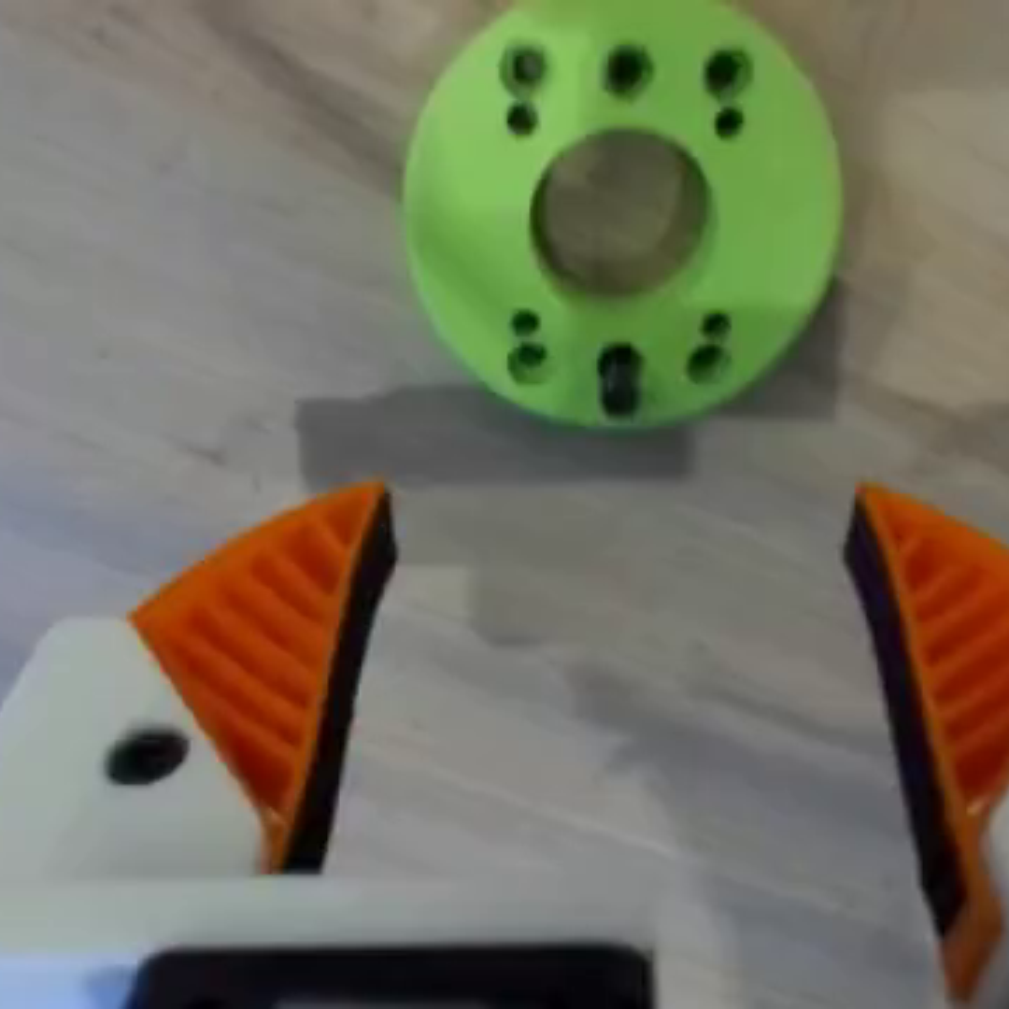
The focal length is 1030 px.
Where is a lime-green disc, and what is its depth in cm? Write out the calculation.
Pixel: (581, 68)
Edge pixels: (405, 213), (839, 213)
Apparent size = 839 - 405 = 434 px
Real size ≈ 8.8 cm
Depth = focal length · real size / apparent size = 1030 · 8.8 / 434 = 20.9 cm
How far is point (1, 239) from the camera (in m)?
0.224
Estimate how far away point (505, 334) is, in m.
0.216
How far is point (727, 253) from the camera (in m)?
0.210
